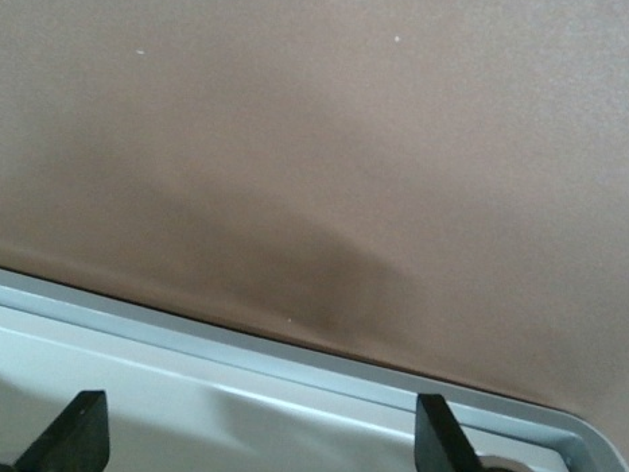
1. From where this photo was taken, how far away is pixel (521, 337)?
19.3 cm, roughly.
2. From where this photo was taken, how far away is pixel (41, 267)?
20.2 cm, roughly.
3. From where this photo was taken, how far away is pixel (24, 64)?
17.0 cm, roughly.
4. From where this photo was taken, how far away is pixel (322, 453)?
18.4 cm, roughly.
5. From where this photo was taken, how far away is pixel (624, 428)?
20.6 cm, roughly.
